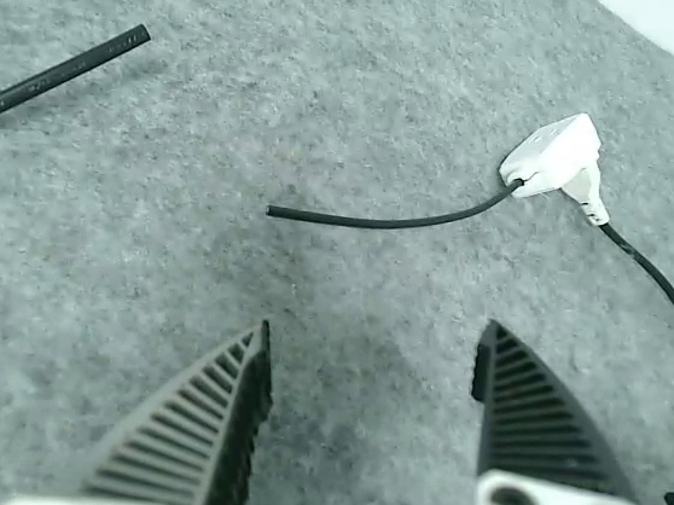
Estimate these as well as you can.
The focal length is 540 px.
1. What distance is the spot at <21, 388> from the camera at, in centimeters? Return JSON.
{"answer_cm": 14.7}
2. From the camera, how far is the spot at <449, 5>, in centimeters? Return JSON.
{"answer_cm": 30.4}
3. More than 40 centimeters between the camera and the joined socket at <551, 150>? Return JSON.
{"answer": false}
